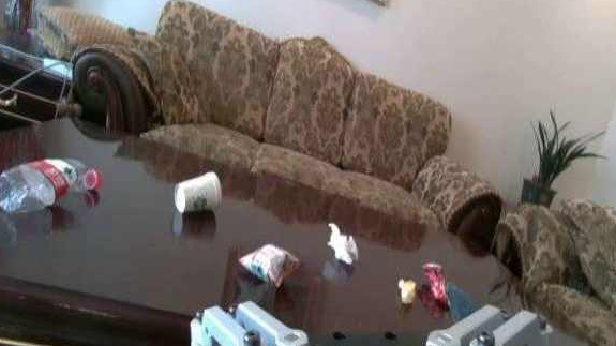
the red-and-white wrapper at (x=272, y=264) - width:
8.4 cm.
